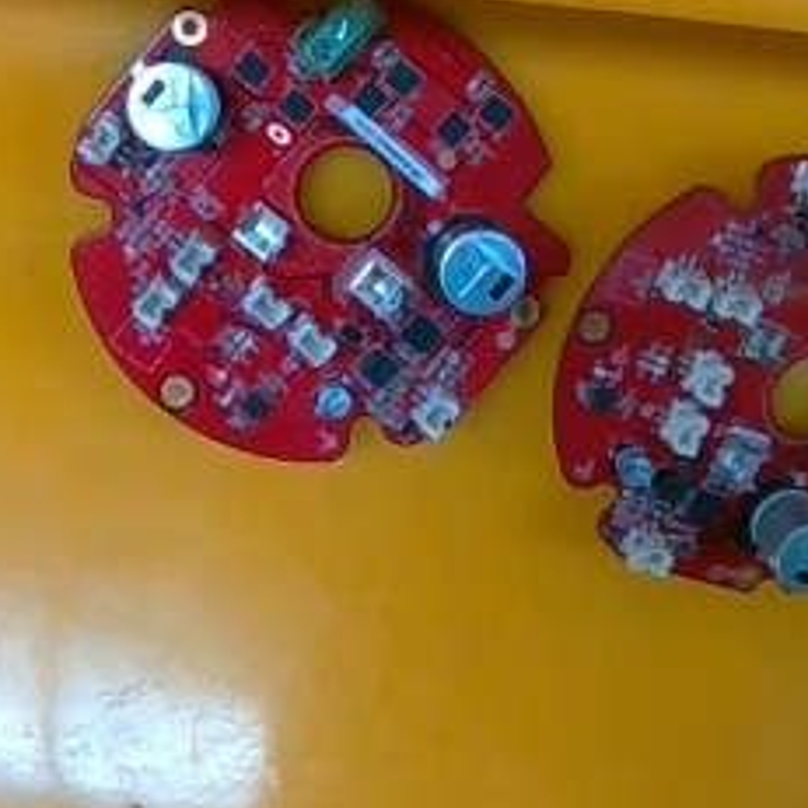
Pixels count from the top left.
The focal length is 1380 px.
Teleop here, how wide is the round red circuit board at pixel (204, 271) so I can set the jaws?
9.1cm.

